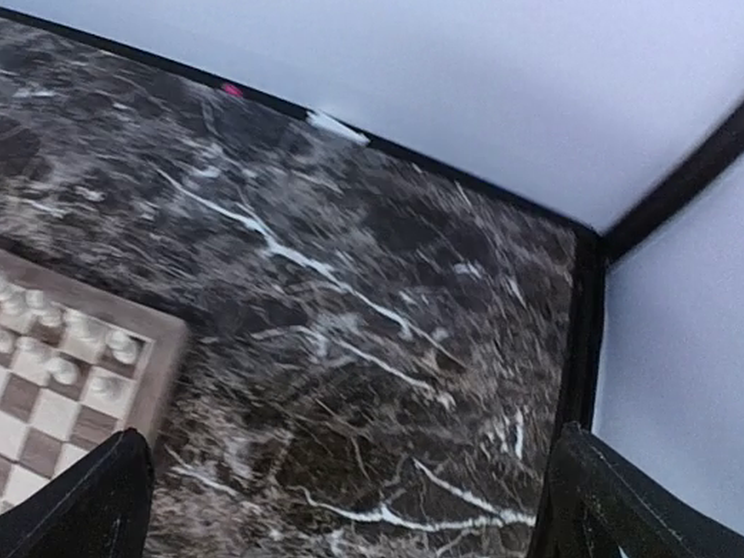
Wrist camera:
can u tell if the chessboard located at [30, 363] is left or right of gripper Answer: left
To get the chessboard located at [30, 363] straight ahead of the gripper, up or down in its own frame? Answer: down
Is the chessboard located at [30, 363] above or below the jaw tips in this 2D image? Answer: above
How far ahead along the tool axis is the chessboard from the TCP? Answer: 15.2 cm
